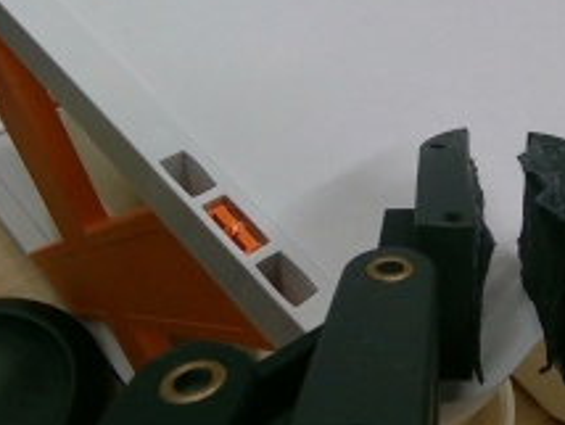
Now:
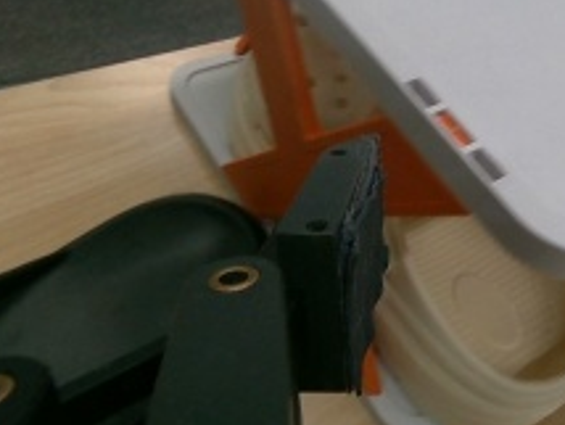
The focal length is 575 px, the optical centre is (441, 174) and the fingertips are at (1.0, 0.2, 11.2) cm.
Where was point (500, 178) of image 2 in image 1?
[308, 298]
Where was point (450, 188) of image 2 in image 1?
[243, 311]
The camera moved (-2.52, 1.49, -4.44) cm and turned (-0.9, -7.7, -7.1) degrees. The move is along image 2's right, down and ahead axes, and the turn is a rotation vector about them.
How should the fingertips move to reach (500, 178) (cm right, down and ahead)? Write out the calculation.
Same point in image 1: (308, 298)
Lens distortion: small
Corrected for the turn = (308, 298) rotated by (0.9, 7.7, 7.1) degrees = (374, 274)
Disparity in x = 374 - 500 = -126 px
Pixels from centre = 374 - 441 = -67 px
Depth = (focal length * move right - pixels from centre * move ahead) / disparity = (575 * (-2.52) - (-67) * (-4.44)) / (-126) = (-1449 - 297.48) / (-126) = -1746.48 / (-126) = 13.9 cm
Right of the camera = (x - centre x) * depth / focal length = (500 - 441) * 13.9 / 575 = 1.4 cm
Down from the camera = (y - centre y) * depth / focal length = (178 - 174) * 13.9 / 575 = 0.1 cm
Offset = (right, down, depth) - fingertips = (1.4, 0.1, 13.9) - (1.0, 0.2, 11.2) = (0.4, -0.1, 2.7) cm
Would closing now pinch that exact spot? no
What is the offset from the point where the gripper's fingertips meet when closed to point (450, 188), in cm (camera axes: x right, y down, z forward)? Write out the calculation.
Same point in image 1: (243, 311)
Lens distortion: small
Corrected for the turn = (243, 311) rotated by (0.9, 7.7, 7.1) degrees = (312, 277)
Disparity in x = 312 - 450 = -138 px
Pixels from centre = 312 - 441 = -129 px
Depth = (focal length * move right - pixels from centre * move ahead) / disparity = (575 * (-2.52) - (-129) * (-4.44)) / (-138) = (-1449 - 572.76) / (-138) = -2021.76 / (-138) = 14.7 cm
Right of the camera = (x - centre x) * depth / focal length = (450 - 441) * 14.7 / 575 = 0.2 cm
Down from the camera = (y - centre y) * depth / focal length = (188 - 174) * 14.7 / 575 = 0.4 cm
Offset = (right, down, depth) - fingertips = (0.2, 0.4, 14.7) - (1.0, 0.2, 11.2) = (-0.8, 0.2, 3.5) cm
Would closing now pinch that exact spot? no
